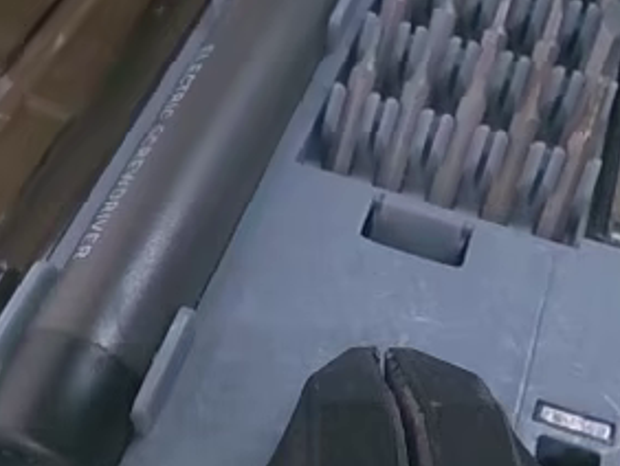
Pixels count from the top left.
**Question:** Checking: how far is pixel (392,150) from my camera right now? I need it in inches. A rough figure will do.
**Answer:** 5 in

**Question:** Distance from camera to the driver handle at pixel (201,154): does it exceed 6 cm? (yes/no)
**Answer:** yes

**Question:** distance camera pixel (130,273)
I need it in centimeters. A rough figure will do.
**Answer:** 10 cm

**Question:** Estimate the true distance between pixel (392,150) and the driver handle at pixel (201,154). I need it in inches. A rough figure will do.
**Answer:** 1 in

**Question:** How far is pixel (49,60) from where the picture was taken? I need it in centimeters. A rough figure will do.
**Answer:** 15 cm

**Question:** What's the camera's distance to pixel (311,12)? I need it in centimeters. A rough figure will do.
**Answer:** 13 cm

